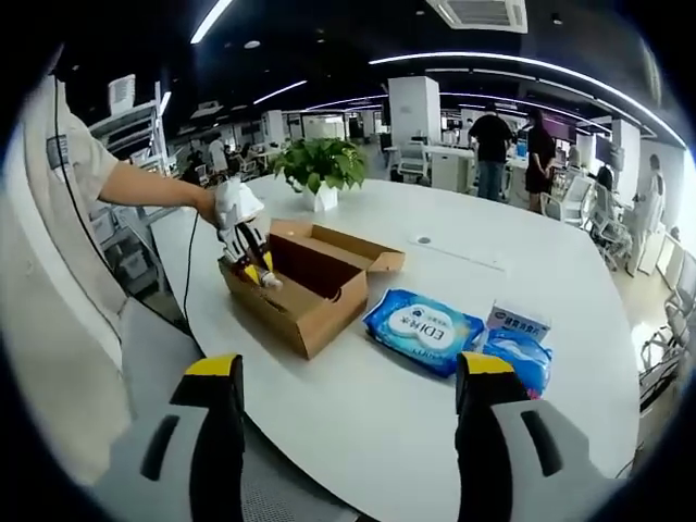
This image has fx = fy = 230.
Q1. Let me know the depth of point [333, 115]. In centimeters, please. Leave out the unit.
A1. 552.5

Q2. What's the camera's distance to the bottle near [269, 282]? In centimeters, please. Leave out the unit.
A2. 41.2

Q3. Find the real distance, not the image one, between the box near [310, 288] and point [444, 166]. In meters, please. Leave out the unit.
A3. 2.995

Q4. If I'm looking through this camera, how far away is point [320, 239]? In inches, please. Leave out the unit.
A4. 25.4

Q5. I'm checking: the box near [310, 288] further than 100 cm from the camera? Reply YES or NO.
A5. NO

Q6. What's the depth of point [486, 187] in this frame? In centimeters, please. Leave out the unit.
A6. 239.1

